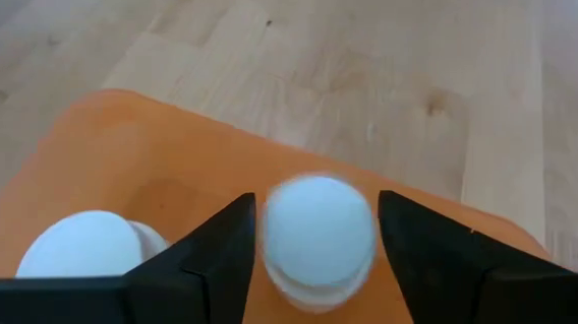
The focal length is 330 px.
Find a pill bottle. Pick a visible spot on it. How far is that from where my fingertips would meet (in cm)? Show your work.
Where the fingertips would meet: at (315, 202), depth ≈ 11.0 cm
Pill bottle: at (320, 235), depth ≈ 8.8 cm
Forward = object depth - fingertip depth = 8.8 - 11.0 = -2.2 cm
Right of the fingertips ≈ -0.1 cm
Down from the fingertips ≈ 0.5 cm
Total distance = √(forward² + right² + down²) = √((-2.2)² + (-0.1)² + 0.5²) = 2.3 cm
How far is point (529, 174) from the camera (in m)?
0.19
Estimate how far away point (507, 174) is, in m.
0.19
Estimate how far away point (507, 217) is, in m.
0.17
